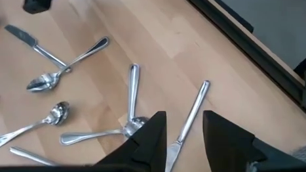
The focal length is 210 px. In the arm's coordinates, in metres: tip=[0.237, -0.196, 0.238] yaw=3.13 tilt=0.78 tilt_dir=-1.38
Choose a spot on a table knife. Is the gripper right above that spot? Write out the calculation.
Table knife: at (184, 127)
Where the gripper would land: (202, 158)
Error right in the image ≈ -0.025 m
Error up in the image ≈ 0.048 m
Image right, in the arm's axes = (cos(yaw), sin(yaw)) = (cos(3.13), sin(3.13)) = (-1.000, 0.012)
Image up, in the arm's axes = (-sin(yaw), cos(yaw)) = (-0.012, -1.000)
Move = error right × image right + error up × image up = -0.025 × (-1.000, 0.012) + 0.048 × (-0.012, -1.000) = (0.024, -0.048) m
New position = tip + move = (0.237, -0.196) + (0.024, -0.048) = (0.261, -0.244) m
Distance to move = √(0.024² + (-0.048)²) = 0.054 m
Lined up (within 0.02 m)? 0.054 ≥ 0.02, so no
